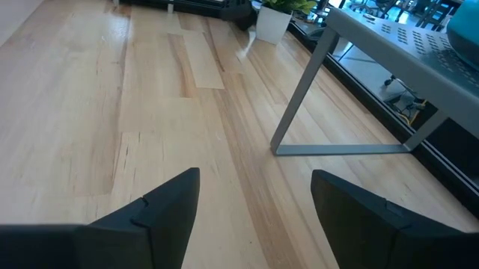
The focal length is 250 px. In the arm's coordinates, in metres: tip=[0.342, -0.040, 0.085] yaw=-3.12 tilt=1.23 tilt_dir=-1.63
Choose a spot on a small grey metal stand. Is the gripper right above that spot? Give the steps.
Small grey metal stand: at (398, 53)
Spot straight below the gripper: (219, 267)
Gap right in the picture ≈ 0.067 m
Gap up in the picture ≈ 0.060 m
Picture right, in the arm's axes = (cos(yaw), sin(yaw)) = (cos(-3.12), sin(-3.12)) = (-1.000, -0.022)
Picture up, in the arm's axes = (-sin(yaw), cos(yaw)) = (0.022, -1.000)
Move = gap right × picture right + gap up × picture up = 0.067 × (-1.000, -0.022) + 0.060 × (0.022, -1.000) = (-0.066, -0.061) m
Target = tip + move = (0.342, -0.040) + (-0.066, -0.061) = (0.276, -0.101) m
Length of the move = √((-0.066)² + (-0.061)²) = 0.090 m
Lined up (within 0.02 m)? 0.090 ≥ 0.02, so no
